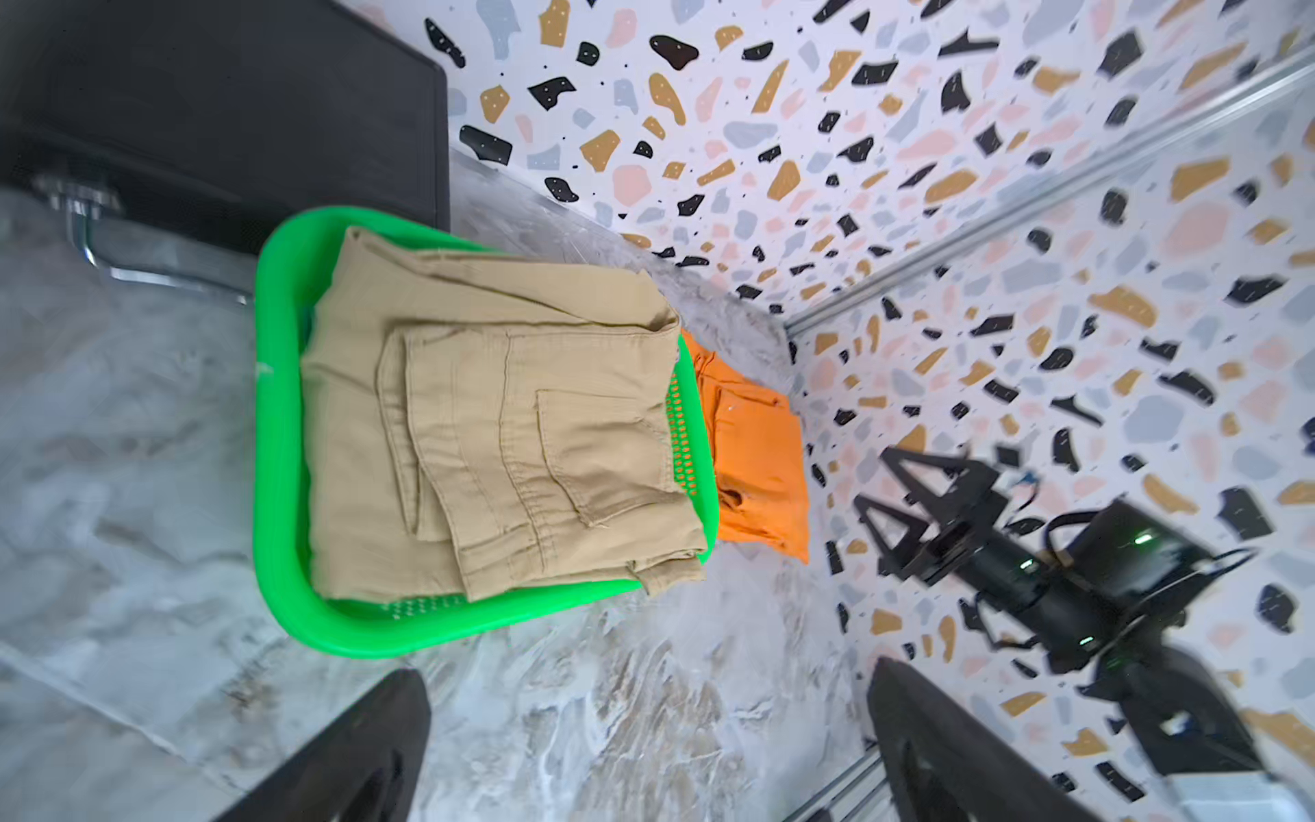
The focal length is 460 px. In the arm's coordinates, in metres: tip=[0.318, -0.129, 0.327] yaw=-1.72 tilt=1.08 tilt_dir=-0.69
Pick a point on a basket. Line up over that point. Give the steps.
Basket: pixel (340, 626)
Going straight down, the gripper lands at: (360, 642)
Error right in the picture ≈ -0.010 m
Error up in the picture ≈ 0.008 m
Picture right, in the arm's axes = (cos(yaw), sin(yaw)) = (cos(-1.72), sin(-1.72)) = (-0.149, -0.989)
Picture up, in the arm's axes = (-sin(yaw), cos(yaw)) = (0.989, -0.149)
Move = error right × picture right + error up × picture up = -0.010 × (-0.149, -0.989) + 0.008 × (0.989, -0.149) = (0.009, 0.009) m
Goal = tip + move = (0.318, -0.129) + (0.009, 0.009) = (0.327, -0.120) m
Length of the move = √(0.009² + 0.009²) = 0.013 m
Already lined up (within 0.02 m)? 0.013 < 0.02, so yes
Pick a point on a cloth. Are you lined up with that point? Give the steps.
Cloth: pixel (486, 369)
Going straight down, the gripper lands at: (360, 642)
Error right in the picture ≈ 0.046 m
Error up in the picture ≈ 0.170 m
Picture right, in the arm's axes = (cos(yaw), sin(yaw)) = (cos(-1.72), sin(-1.72)) = (-0.149, -0.989)
Picture up, in the arm's axes = (-sin(yaw), cos(yaw)) = (0.989, -0.149)
Move = error right × picture right + error up × picture up = 0.046 × (-0.149, -0.989) + 0.170 × (0.989, -0.149) = (0.161, -0.071) m
Goal = tip + move = (0.318, -0.129) + (0.161, -0.071) = (0.479, -0.200) m
Length of the move = √(0.161² + (-0.071)²) = 0.176 m
Lined up (within 0.02 m)? 0.176 ≥ 0.02, so no
